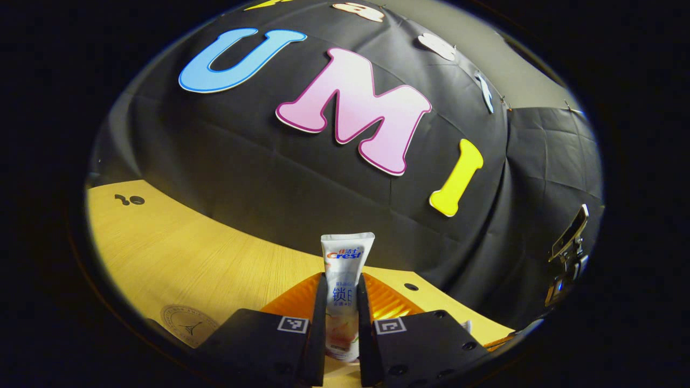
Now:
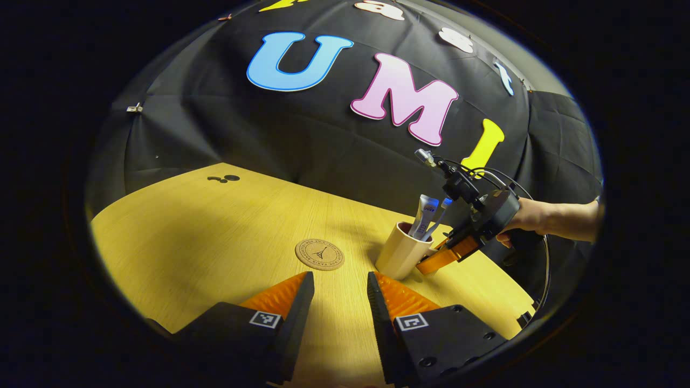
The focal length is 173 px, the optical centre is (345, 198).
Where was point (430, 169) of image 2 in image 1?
[389, 208]
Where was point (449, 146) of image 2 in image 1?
[416, 175]
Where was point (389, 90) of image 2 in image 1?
[336, 92]
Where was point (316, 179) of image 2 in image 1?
[228, 215]
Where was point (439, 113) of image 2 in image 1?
[404, 129]
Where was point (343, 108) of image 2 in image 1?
[267, 114]
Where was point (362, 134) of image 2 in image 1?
[288, 154]
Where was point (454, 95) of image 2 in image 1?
[426, 106]
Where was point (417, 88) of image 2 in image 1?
[377, 93]
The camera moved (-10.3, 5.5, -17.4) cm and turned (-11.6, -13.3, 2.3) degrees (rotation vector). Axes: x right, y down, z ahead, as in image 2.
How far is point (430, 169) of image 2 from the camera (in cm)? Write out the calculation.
Match in image 1: (389, 208)
Lens distortion: too large to triangulate
Depth by eye: about 59.4 cm
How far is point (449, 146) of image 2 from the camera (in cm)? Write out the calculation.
Match in image 1: (416, 175)
Lens distortion: too large to triangulate
Depth by eye: about 55.0 cm
